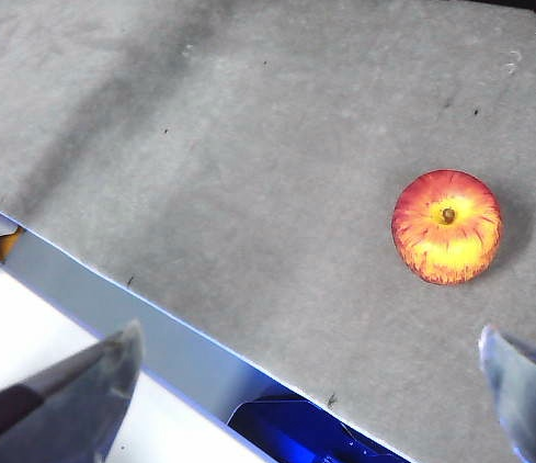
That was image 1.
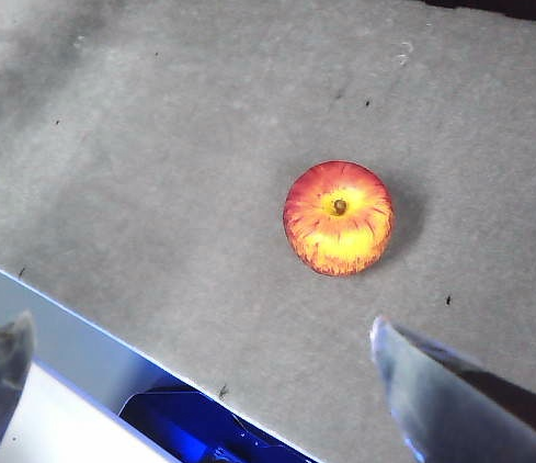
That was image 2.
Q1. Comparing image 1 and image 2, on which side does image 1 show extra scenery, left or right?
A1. left

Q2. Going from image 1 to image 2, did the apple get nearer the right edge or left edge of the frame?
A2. left edge

